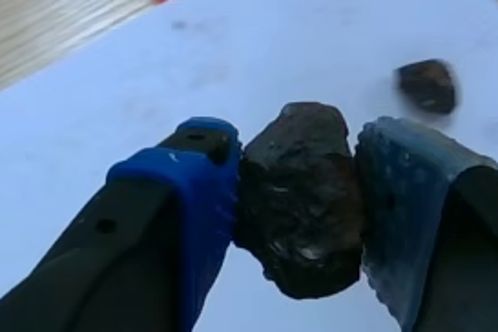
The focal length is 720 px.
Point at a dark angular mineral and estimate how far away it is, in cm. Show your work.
Pixel: (300, 208)
Edge pixels: (239, 200), (360, 200)
Apparent size = 360 - 239 = 121 px
Actual size ≈ 2.2 cm
Depth = focal length · actual size / apparent size = 720 · 2.2 / 121 = 13.1 cm
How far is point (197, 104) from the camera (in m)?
0.300
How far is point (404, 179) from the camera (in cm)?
12.3
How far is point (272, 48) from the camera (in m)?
0.312
